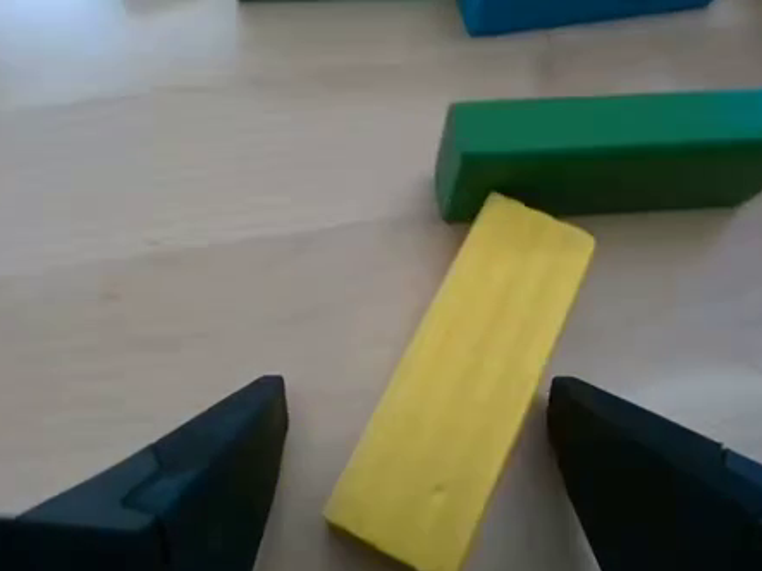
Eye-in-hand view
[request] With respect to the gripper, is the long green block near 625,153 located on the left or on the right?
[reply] right
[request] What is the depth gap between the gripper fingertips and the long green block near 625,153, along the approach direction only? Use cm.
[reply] 2.2 cm
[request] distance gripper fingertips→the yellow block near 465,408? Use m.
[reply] 0.010 m
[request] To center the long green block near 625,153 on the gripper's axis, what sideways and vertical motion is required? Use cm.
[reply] 4.2 cm to the right, then 4.5 cm up
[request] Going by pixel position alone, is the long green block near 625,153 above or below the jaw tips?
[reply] above
